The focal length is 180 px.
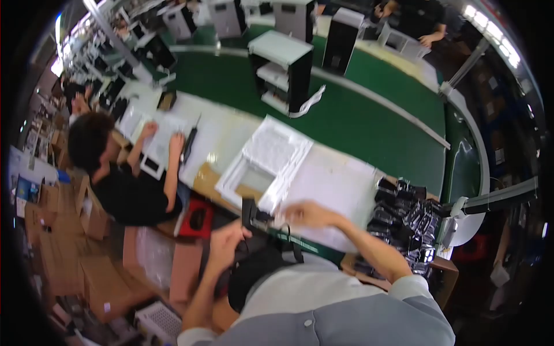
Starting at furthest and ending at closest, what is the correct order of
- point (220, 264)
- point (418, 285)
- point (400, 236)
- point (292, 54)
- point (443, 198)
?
1. point (443, 198)
2. point (400, 236)
3. point (292, 54)
4. point (220, 264)
5. point (418, 285)

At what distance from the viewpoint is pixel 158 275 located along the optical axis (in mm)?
1006

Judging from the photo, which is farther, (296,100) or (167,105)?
(167,105)

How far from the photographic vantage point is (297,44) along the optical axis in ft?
1.575

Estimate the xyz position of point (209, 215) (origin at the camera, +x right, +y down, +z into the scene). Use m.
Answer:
(-0.594, 0.327, 1.359)

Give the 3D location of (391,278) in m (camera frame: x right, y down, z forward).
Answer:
(0.271, 0.253, 0.319)

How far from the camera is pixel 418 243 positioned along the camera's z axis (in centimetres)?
57.3

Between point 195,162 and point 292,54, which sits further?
point 195,162

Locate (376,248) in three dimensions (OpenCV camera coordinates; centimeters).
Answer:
(22.7, 17.5, 35.7)

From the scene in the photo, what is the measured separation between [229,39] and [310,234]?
4.933 ft

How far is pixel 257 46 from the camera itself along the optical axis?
50.4cm

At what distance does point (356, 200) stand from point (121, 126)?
164.6 centimetres

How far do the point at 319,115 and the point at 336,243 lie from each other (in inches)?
24.33

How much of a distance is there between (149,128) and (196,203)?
0.642 meters

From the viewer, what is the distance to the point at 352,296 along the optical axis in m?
0.219

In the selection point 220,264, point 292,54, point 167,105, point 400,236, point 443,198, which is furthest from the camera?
point 167,105

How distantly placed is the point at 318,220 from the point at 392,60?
4.304 feet

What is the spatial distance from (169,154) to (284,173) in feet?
1.907

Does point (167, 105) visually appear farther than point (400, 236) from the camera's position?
Yes

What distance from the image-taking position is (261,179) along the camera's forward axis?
74.5 centimetres

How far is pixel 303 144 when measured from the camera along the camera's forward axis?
2.185ft

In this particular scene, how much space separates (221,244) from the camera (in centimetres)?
38.1

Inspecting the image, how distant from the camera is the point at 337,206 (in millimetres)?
702
